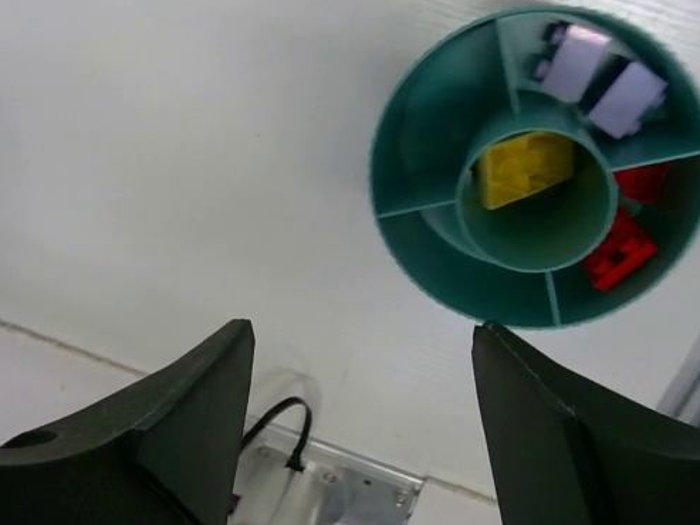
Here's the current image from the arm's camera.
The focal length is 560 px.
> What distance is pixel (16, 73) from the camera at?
Close to 39.5 centimeters.
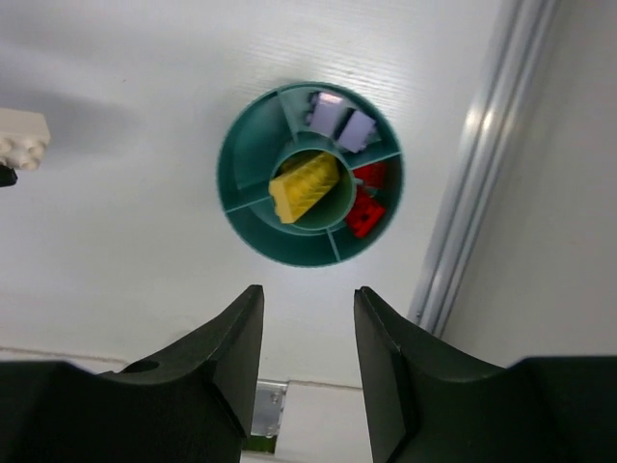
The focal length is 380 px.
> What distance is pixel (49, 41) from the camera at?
Close to 33.6 centimeters.
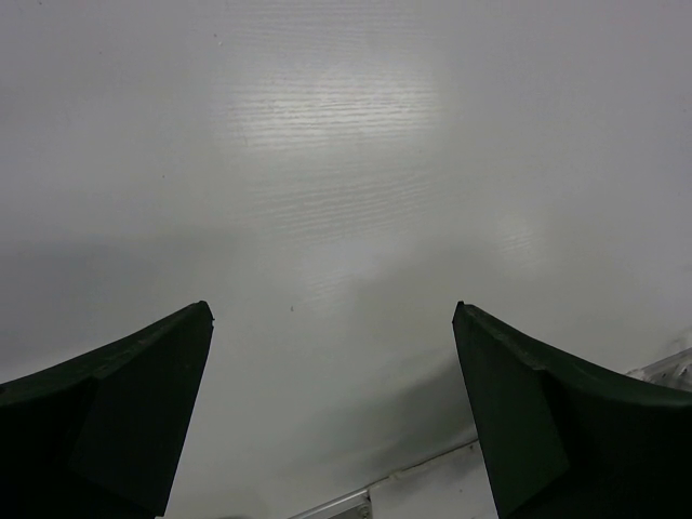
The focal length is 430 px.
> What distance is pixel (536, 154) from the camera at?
Close to 38.9 centimeters.
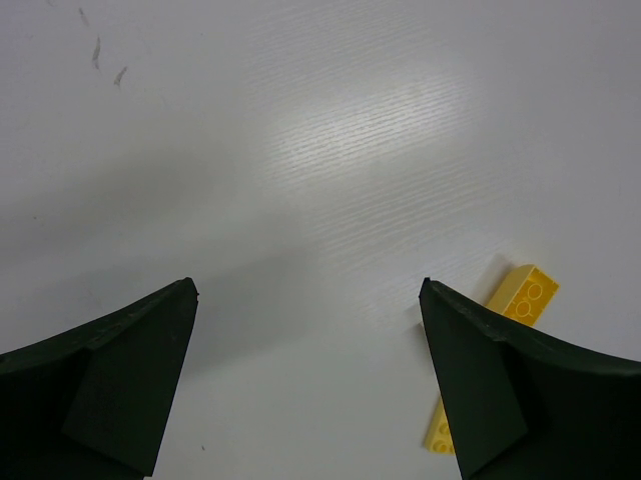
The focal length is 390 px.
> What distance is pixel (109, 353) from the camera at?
Close to 9.0 centimeters.
